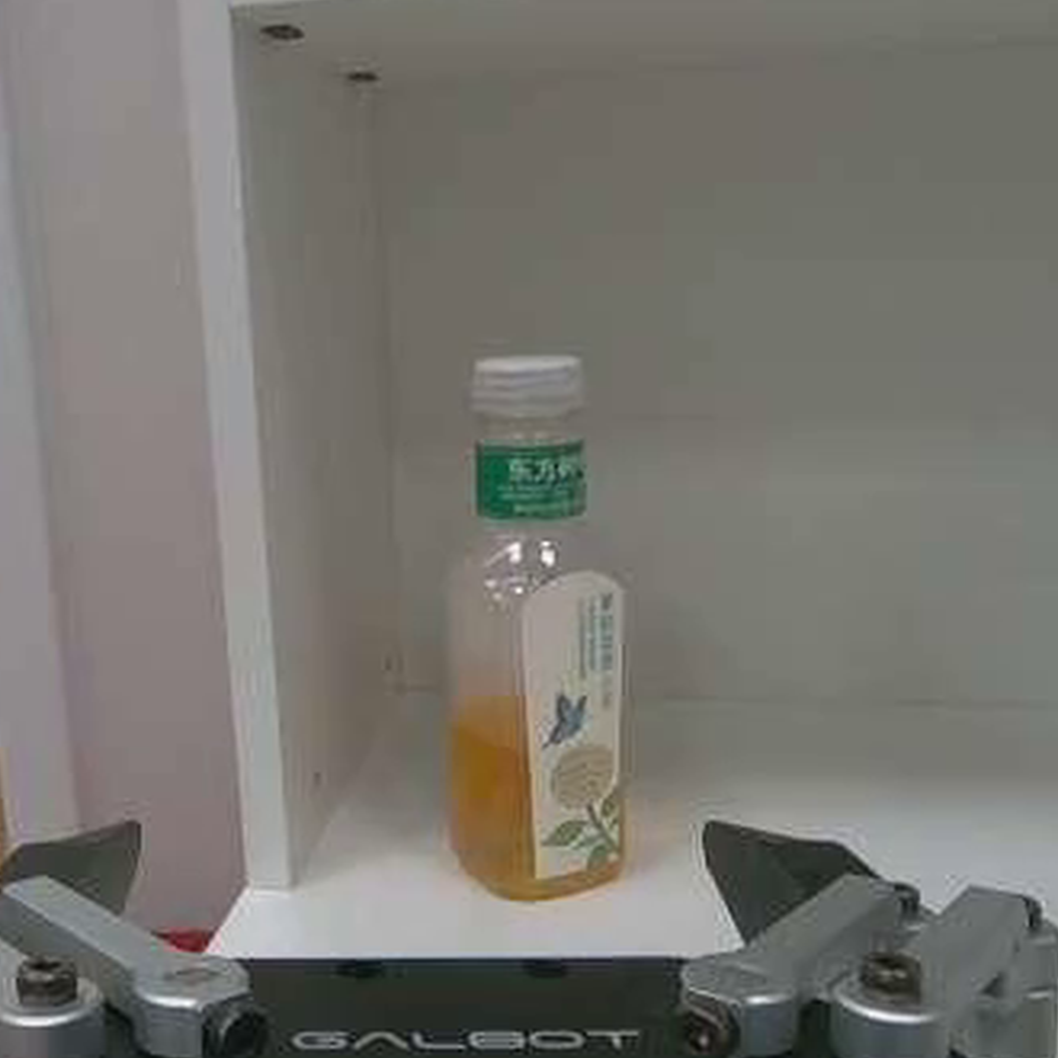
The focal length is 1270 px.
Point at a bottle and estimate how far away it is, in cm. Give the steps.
Position in the image: (537, 623)
Endpoints: (537, 357), (537, 899)
Size in the image = 899 − 357 = 542 px
Physical size ≈ 20.2 cm
Depth = focal length × physical size / size in the image = 1270 × 20.2 / 542 = 47.3 cm
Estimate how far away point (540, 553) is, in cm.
45.9
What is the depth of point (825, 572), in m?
0.656
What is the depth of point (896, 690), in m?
0.661
